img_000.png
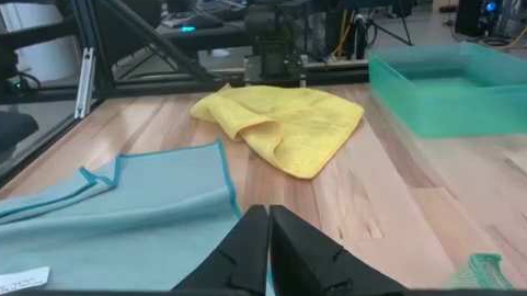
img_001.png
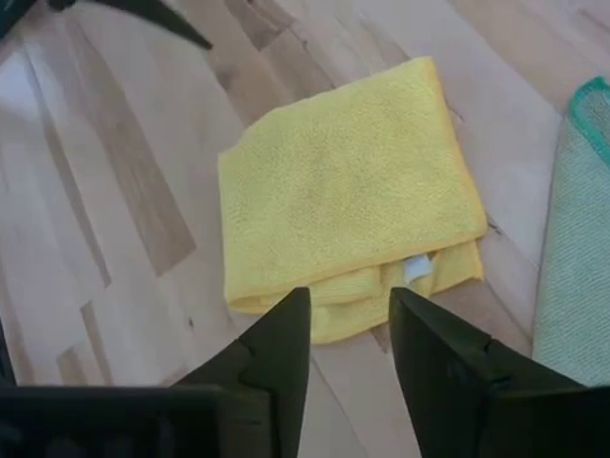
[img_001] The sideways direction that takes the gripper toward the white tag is right.
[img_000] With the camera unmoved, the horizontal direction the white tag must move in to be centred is right.
